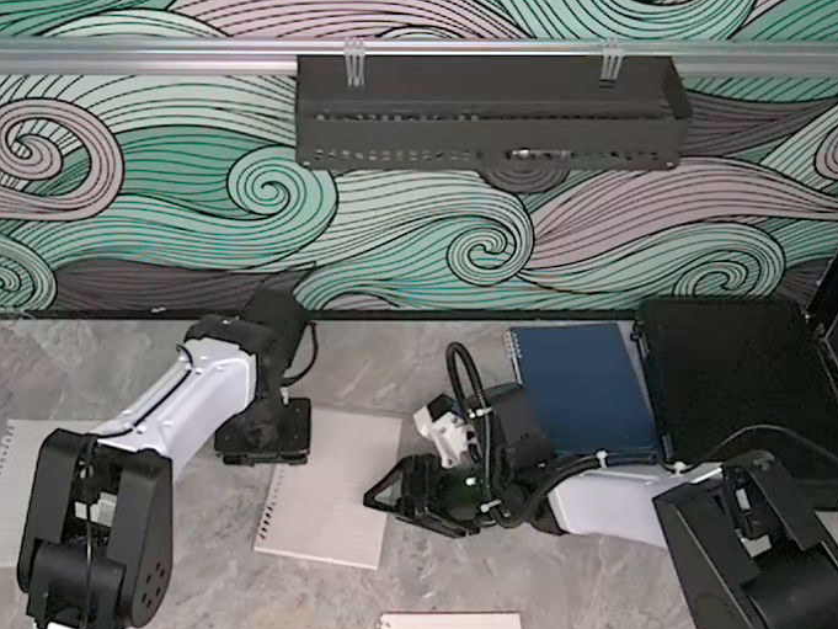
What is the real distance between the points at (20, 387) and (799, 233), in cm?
104.1
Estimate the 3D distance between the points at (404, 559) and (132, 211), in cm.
56.7
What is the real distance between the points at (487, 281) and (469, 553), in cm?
41.6
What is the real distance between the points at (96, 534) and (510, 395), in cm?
41.0
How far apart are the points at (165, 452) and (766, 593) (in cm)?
41.1
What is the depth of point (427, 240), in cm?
119.6
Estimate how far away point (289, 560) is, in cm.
99.7
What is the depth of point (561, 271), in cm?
122.9
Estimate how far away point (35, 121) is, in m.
1.06
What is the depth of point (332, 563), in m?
0.99
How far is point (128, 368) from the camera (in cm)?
118.4
